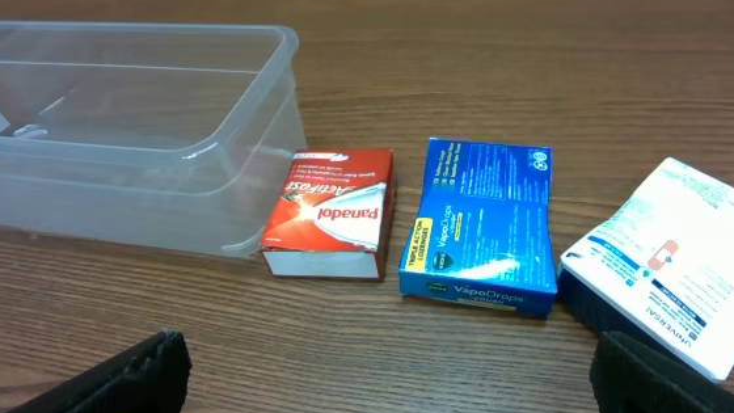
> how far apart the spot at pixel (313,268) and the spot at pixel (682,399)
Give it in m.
approx 0.207 meters
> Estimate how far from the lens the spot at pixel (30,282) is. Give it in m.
The spot at pixel (30,282) sits about 0.291 meters away.
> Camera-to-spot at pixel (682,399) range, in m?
I'd say 0.064 meters.
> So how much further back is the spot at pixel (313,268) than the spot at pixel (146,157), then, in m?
Close to 0.045 meters.
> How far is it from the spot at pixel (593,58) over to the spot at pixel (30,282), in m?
About 0.489 meters, straight-line.
